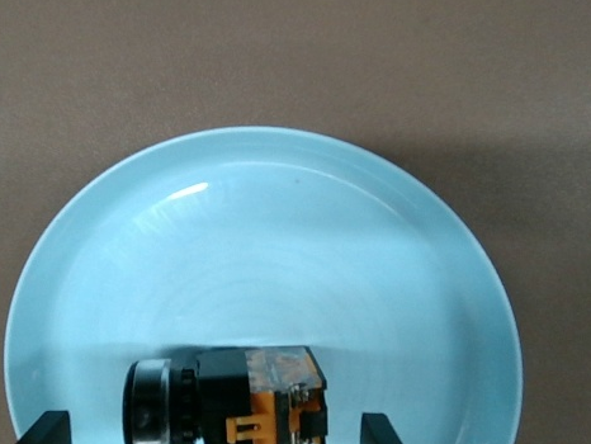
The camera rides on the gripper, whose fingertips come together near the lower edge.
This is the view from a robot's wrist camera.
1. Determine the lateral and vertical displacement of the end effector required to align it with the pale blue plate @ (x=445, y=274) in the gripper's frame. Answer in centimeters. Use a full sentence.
To center the pale blue plate @ (x=445, y=274) on the tool axis, the gripper moves 8.0cm right and 5.4cm up.
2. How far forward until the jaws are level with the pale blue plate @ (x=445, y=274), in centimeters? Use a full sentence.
The forward offset of the pale blue plate @ (x=445, y=274) from the gripper's fingertips along the tool axis is 1.1cm.
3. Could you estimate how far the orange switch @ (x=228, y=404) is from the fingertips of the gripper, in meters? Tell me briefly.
Straight-line range from the fingertips to the orange switch @ (x=228, y=404): 0.015m.
